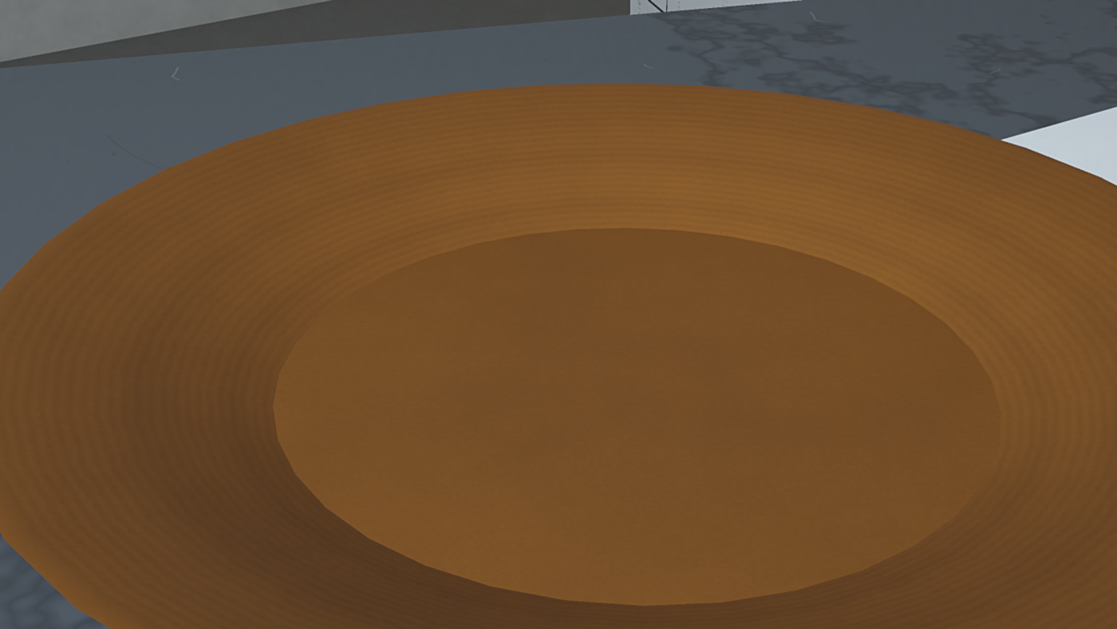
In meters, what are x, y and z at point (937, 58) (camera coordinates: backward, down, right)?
(-0.407, -0.069, 0.103)

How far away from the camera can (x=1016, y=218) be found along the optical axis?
11.04 inches

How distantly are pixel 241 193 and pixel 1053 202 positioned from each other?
6.05 inches

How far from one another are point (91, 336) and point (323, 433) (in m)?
0.041

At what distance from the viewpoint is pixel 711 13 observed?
444 millimetres

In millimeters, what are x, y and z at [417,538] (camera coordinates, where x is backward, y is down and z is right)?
(-209, 31, -20)

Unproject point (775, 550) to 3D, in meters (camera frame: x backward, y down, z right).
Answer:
(-0.206, 0.032, 0.030)

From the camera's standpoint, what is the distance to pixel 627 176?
309 millimetres

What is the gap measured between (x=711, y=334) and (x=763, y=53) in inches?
6.74

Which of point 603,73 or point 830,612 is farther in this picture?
point 603,73

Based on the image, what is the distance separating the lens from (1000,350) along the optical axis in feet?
0.829

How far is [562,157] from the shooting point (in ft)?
1.026

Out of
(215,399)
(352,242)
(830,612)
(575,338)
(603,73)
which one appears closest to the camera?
(830,612)

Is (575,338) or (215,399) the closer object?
(215,399)

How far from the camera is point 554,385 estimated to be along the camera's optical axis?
0.804ft

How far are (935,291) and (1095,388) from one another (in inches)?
1.72

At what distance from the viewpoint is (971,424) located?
0.235 meters

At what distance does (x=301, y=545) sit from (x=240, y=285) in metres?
0.078

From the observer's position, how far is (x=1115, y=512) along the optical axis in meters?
0.201

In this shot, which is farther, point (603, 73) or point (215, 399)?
point (603, 73)

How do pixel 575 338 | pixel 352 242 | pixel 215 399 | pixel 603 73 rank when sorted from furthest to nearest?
pixel 603 73 → pixel 352 242 → pixel 575 338 → pixel 215 399

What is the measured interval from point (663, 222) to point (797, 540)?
10.5cm

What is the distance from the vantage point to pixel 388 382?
246mm
